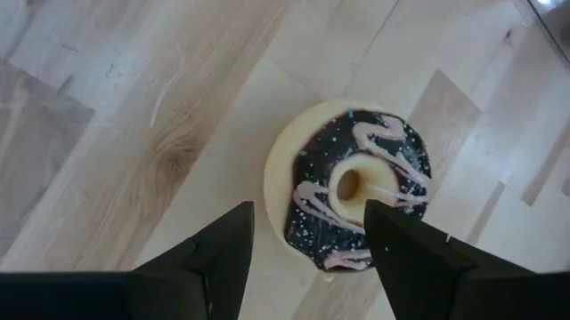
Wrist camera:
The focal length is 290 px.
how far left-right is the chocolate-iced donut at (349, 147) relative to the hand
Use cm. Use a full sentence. Laterally, the chocolate-iced donut at (349, 147) lies away from the gripper tips by 1.6 cm right.
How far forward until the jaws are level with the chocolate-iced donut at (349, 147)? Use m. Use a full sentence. Moving straight along its axis, the tool tip reaches the level of the chocolate-iced donut at (349, 147) after 0.019 m.
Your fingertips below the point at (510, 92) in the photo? Yes.
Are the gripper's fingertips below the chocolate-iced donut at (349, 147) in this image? Yes.
